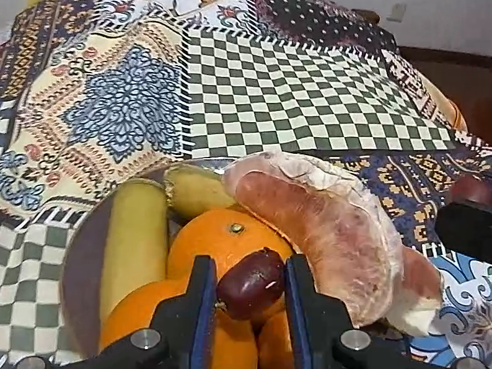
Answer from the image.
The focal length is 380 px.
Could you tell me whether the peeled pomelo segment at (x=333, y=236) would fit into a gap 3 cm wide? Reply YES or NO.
NO
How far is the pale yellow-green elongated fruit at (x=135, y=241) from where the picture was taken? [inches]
Approx. 7.6 in
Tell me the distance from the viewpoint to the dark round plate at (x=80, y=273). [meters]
Approx. 0.196 m
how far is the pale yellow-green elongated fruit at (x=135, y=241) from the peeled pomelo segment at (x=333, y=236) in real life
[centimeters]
Approx. 10.3 cm
